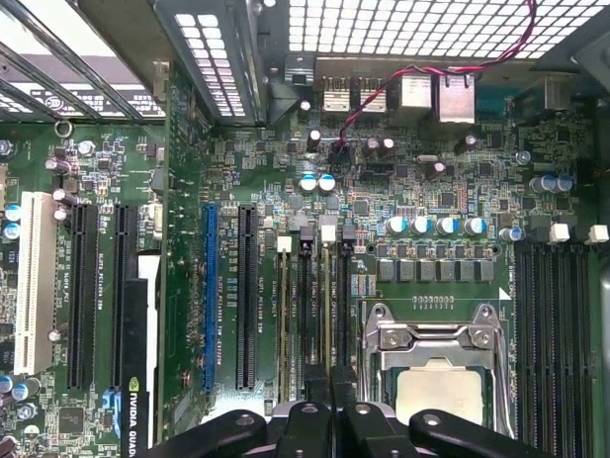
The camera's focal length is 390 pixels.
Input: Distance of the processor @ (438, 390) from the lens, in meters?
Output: 0.192 meters
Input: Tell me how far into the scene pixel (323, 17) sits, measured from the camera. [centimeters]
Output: 14.5 centimeters
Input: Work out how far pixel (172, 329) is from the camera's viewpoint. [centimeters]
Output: 13.6 centimeters
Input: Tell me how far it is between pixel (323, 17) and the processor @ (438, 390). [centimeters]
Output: 17.5 centimeters
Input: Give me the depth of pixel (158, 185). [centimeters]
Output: 13.8 centimeters
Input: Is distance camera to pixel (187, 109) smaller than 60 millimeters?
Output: no
